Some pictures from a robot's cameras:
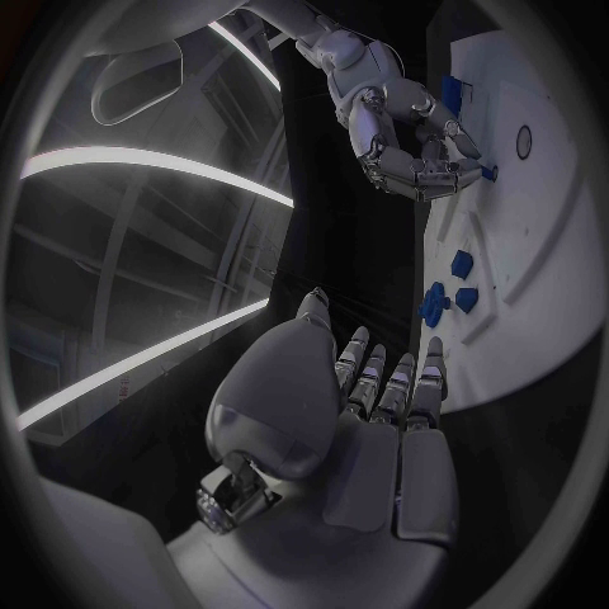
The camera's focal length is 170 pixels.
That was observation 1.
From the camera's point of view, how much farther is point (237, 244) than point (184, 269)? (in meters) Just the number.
0.43

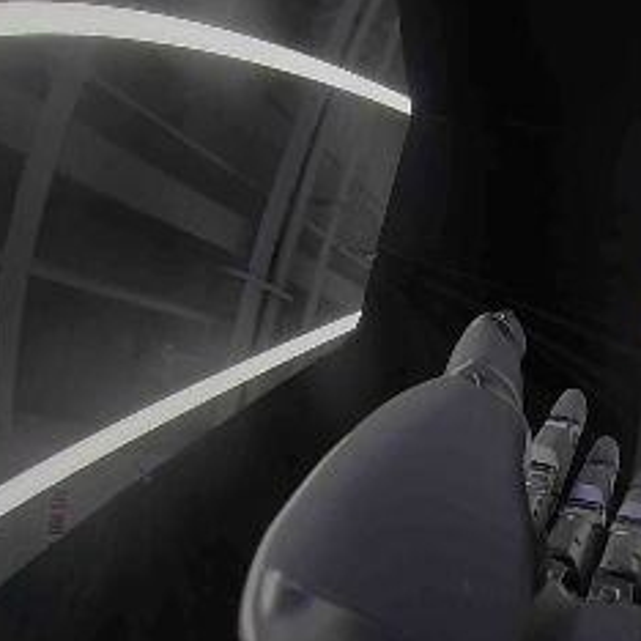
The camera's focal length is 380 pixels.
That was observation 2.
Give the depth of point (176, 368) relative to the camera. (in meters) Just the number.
2.43

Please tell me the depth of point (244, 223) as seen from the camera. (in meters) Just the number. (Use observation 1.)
2.24

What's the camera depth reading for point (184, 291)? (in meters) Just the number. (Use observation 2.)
2.34

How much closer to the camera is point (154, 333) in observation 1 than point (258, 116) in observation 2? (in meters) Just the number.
0.68

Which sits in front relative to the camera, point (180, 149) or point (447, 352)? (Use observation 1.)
point (447, 352)

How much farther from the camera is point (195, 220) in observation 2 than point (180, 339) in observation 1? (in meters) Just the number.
0.96

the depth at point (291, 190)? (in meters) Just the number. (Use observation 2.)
2.48

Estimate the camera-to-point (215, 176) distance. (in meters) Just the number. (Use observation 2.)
2.28

